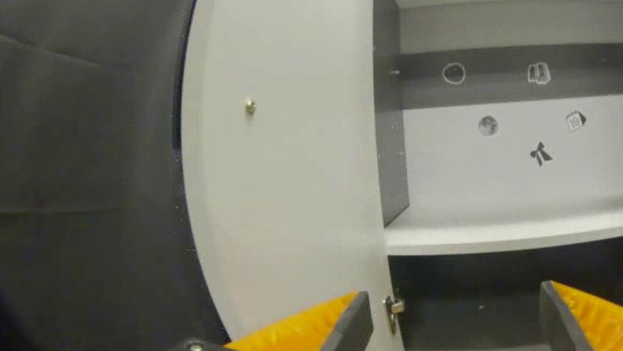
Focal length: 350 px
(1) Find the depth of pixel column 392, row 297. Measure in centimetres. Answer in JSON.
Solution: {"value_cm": 42.6}
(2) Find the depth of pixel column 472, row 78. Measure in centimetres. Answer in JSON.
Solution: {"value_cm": 57.0}
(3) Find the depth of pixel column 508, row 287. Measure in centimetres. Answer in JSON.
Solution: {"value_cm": 51.1}
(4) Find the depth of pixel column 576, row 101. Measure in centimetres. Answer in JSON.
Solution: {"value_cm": 47.3}
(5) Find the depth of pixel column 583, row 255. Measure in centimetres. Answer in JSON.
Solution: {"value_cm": 47.8}
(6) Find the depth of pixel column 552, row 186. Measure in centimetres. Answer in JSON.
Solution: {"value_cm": 51.6}
